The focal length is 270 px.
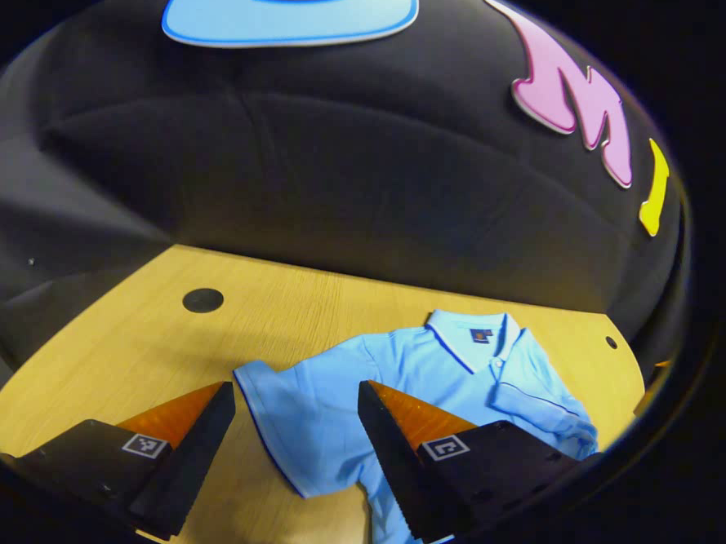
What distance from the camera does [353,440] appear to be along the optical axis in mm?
165

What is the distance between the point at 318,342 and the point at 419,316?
0.497 ft

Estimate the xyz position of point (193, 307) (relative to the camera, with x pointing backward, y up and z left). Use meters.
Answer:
(-0.240, -0.046, 0.180)

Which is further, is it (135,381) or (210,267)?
(210,267)

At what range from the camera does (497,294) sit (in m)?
0.41

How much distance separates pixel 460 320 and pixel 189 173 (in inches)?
16.56

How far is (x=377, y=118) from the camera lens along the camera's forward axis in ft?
0.71

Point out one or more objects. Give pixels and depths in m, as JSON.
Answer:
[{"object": "light blue short-sleeved polo shirt", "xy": [423, 378], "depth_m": 0.257}]

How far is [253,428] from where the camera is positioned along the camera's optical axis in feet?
0.50

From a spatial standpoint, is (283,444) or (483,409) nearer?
(283,444)

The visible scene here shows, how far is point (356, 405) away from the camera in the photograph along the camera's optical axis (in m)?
0.20

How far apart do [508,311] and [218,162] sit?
1.607ft

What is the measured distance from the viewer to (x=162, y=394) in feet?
0.46

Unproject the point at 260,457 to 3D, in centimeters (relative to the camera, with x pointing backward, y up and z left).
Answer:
(-13.2, -15.3, 6.2)

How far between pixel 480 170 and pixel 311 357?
287 millimetres

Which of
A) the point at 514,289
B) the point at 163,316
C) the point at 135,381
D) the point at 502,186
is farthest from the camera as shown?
the point at 514,289

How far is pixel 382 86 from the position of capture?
0.624ft

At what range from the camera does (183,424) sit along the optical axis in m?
0.07
